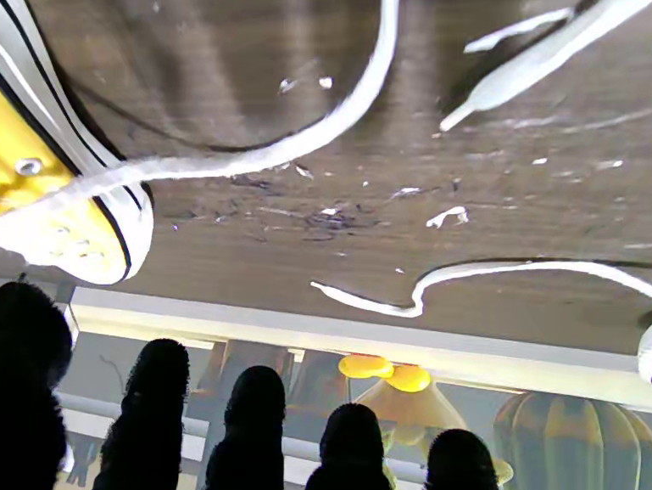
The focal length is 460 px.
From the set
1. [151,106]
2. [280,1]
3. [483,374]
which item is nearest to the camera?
[280,1]

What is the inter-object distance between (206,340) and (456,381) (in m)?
0.260

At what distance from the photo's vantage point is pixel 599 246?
0.837 feet

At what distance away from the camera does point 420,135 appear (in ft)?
0.602

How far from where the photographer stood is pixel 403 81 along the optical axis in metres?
0.158

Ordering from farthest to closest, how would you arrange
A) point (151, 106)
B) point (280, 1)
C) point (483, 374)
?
point (483, 374)
point (151, 106)
point (280, 1)

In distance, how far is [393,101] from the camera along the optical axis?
0.547ft

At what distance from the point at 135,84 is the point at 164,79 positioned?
13 millimetres

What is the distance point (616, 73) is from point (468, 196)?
8.0cm

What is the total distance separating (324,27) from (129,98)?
8.5 cm

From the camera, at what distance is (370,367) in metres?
0.476

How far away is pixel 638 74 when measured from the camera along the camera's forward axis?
149 millimetres

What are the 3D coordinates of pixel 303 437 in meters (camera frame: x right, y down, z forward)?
(-0.023, 0.190, 0.450)

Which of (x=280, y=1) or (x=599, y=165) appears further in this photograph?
(x=599, y=165)

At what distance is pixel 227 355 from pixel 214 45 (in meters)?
0.401

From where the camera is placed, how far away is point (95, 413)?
1.601 feet

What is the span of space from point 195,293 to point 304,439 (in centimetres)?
18.6

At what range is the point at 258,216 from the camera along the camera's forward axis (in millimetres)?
276

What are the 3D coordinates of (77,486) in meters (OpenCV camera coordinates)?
(-0.273, 0.268, 0.453)

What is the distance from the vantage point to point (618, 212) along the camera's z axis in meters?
0.223

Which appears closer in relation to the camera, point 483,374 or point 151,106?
point 151,106

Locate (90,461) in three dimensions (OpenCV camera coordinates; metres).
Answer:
(-0.263, 0.244, 0.464)

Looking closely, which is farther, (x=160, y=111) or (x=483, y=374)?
(x=483, y=374)
